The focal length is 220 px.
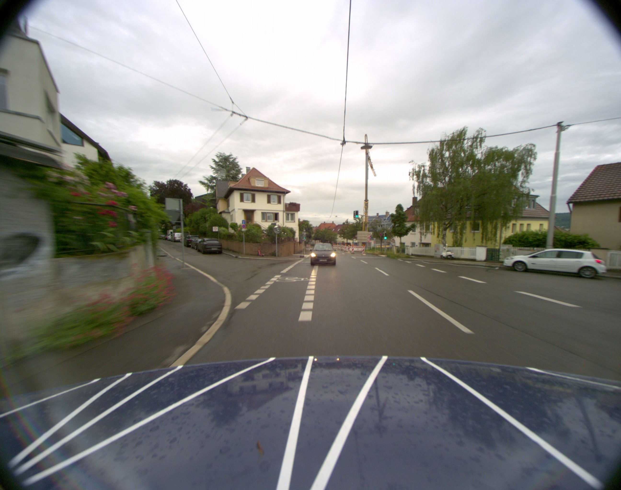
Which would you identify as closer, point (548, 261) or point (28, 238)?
point (28, 238)

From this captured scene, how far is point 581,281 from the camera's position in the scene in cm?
1014

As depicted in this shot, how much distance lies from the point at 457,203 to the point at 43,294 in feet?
76.7

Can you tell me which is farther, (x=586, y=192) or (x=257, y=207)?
(x=257, y=207)

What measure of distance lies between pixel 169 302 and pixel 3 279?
3005 mm

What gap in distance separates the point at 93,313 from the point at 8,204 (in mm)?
1819

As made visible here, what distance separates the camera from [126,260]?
4.83 meters

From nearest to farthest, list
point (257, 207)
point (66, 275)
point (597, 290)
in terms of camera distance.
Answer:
point (66, 275)
point (597, 290)
point (257, 207)

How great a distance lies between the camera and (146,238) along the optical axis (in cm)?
722

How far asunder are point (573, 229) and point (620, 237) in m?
2.22

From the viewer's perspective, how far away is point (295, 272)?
11.6 meters

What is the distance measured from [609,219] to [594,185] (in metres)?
3.18

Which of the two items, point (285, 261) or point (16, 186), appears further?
point (285, 261)

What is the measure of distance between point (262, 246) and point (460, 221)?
2071cm

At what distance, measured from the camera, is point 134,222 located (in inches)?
279

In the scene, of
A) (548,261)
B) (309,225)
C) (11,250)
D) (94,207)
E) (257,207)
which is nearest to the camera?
(11,250)

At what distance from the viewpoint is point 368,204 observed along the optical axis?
1916 inches

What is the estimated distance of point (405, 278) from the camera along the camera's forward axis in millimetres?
9090

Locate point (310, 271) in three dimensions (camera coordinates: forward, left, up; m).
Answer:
(11.35, 0.05, -1.25)

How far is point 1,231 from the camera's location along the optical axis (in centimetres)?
291

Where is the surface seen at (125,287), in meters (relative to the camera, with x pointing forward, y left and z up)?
(4.63, 3.95, -0.85)

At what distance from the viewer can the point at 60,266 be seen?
368cm

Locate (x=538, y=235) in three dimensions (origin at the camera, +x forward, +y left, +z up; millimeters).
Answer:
(15591, -16187, 861)
